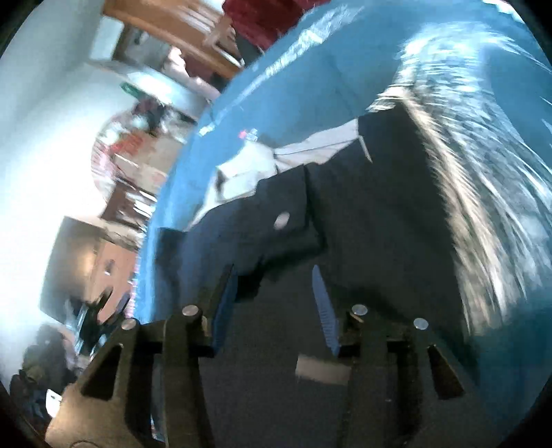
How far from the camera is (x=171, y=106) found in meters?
1.957

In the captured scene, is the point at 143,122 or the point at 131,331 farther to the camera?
the point at 143,122

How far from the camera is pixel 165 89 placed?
1.928m

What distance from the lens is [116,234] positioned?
142.0 cm

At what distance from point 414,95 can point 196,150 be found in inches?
33.45

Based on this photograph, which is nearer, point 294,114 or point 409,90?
point 409,90

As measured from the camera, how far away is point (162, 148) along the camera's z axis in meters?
1.745

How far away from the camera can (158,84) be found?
1879 mm

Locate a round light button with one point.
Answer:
(282,220)

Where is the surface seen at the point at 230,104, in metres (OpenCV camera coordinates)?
(-0.178, -0.492, 0.800)

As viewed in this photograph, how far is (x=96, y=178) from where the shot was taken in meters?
1.446

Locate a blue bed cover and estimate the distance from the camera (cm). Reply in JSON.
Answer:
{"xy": [310, 69], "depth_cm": 40.0}

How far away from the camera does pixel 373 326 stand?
0.067 metres

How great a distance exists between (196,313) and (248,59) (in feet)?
5.161

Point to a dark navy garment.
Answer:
(362, 193)

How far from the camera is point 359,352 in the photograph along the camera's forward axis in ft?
0.189

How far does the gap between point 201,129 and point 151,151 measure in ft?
3.340

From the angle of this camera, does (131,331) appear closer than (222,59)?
Yes

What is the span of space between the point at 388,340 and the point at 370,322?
0.44 inches

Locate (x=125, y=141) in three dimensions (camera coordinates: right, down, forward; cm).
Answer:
(-138.3, -73.7, 154.1)
